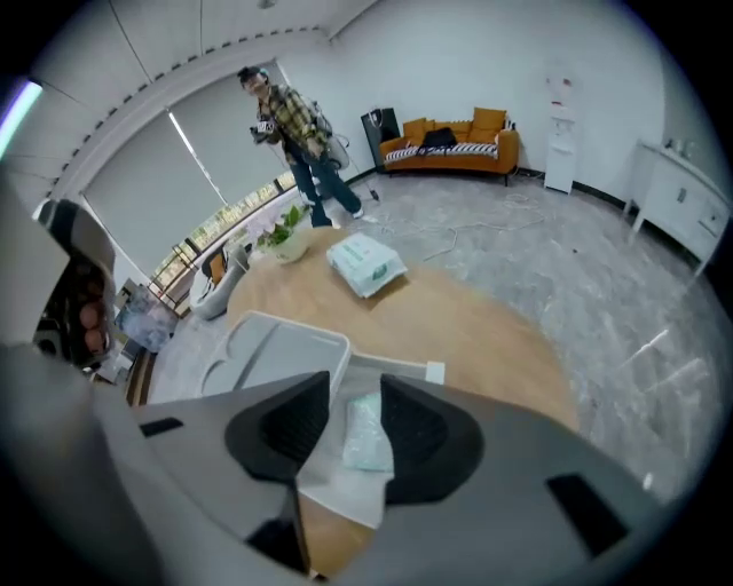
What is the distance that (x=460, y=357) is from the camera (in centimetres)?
22.4

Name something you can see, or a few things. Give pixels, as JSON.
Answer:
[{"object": "bandages", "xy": [367, 435]}]

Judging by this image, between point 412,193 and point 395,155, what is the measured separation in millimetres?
901

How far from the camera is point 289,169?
2.527 m

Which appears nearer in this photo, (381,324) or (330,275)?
(381,324)

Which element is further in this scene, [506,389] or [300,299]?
[300,299]

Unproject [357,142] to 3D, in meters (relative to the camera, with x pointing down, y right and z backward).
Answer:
(-2.920, 0.020, -2.741)

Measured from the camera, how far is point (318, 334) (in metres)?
0.242

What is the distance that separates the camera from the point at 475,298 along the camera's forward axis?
0.272 metres

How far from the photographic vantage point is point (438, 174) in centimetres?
200.6

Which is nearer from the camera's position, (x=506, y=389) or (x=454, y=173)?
(x=506, y=389)

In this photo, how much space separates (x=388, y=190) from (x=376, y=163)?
1187mm

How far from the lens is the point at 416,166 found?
1.988 meters

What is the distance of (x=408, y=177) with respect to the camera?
2241 millimetres

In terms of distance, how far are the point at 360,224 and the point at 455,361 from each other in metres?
1.694

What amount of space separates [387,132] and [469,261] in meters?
2.821

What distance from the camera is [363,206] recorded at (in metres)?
2.028

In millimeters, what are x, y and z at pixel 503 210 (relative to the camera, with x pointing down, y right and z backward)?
(-674, 1194, -1083)
